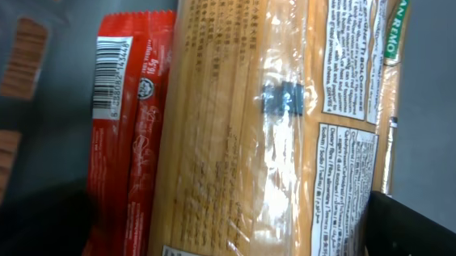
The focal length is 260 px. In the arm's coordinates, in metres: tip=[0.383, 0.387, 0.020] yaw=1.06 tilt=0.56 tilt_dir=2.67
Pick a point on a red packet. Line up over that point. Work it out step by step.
Red packet: at (162, 19)
Where the gripper would land: (222, 205)
Gap right in the image ~ -0.021 m
Gap up in the image ~ 0.066 m
Image right, in the arm's axes = (cos(yaw), sin(yaw)) = (cos(1.06), sin(1.06)) = (0.489, 0.872)
Image up, in the arm's axes = (-sin(yaw), cos(yaw)) = (-0.872, 0.489)
Move = gap right * image right + gap up * image up = -0.021 * (0.489, 0.872) + 0.066 * (-0.872, 0.489) = (-0.068, 0.014) m
Goal = tip + move = (0.383, 0.387) + (-0.068, 0.014) = (0.315, 0.401) m
Length of the move = sqrt((-0.068)**2 + 0.014**2) = 0.069 m
Lined up before the move (within 0.02 m)? 0.069 >= 0.02, so no
